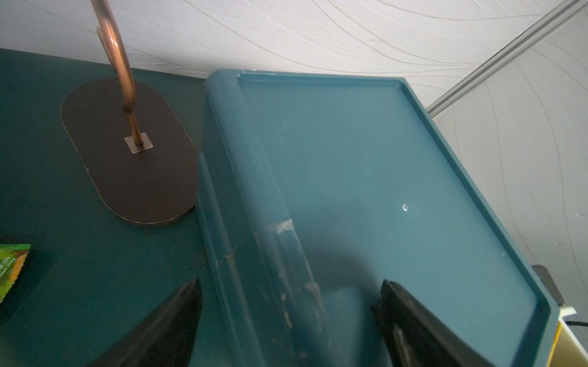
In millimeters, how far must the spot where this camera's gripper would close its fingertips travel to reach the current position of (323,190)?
49

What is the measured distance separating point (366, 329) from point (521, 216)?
2.400 ft

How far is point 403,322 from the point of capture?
0.08 metres

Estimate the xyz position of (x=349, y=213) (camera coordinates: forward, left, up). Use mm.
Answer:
(109, -31, -18)

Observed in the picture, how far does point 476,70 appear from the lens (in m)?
0.56

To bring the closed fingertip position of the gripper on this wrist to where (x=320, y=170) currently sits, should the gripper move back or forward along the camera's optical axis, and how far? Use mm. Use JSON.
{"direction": "forward", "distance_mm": 18}

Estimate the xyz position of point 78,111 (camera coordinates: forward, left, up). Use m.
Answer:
(0.256, 0.265, 0.077)

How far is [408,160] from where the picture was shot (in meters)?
0.15

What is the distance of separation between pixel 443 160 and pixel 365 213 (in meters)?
0.11

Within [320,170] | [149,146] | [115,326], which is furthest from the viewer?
[149,146]

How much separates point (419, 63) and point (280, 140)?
1.821 feet

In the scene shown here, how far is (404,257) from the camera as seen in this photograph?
11.2 cm

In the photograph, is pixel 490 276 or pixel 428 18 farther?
pixel 428 18

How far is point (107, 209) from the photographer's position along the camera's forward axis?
242mm

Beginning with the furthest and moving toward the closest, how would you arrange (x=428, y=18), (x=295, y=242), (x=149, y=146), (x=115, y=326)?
1. (x=428, y=18)
2. (x=149, y=146)
3. (x=115, y=326)
4. (x=295, y=242)

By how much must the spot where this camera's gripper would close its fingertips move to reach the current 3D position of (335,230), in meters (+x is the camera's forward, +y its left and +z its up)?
(0.005, -0.022, 0.026)

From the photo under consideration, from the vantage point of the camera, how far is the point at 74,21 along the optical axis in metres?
0.28

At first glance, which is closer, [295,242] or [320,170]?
[295,242]

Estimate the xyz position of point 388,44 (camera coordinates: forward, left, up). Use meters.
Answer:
(0.432, -0.204, 0.261)

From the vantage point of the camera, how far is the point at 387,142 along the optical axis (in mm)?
150

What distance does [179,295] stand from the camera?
8.1 cm

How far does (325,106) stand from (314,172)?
5.1 cm

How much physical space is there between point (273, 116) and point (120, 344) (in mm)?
103

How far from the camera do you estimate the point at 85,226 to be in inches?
8.98

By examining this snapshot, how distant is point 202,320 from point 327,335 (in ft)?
0.73

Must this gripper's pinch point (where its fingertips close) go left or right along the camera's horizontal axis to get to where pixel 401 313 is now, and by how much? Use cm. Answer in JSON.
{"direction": "right", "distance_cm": 4.1}
